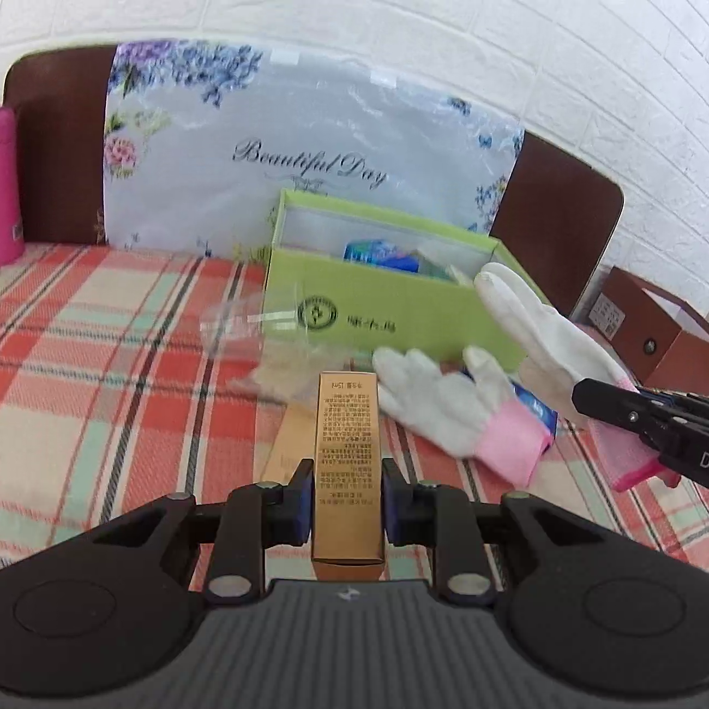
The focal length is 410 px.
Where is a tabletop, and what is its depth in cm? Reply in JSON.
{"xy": [80, 382], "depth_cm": 26.6}
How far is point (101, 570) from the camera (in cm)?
5.6
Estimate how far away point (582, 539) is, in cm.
7.3
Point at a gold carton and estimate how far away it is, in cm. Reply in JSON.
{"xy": [348, 436], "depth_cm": 14.2}
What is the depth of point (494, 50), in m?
0.348
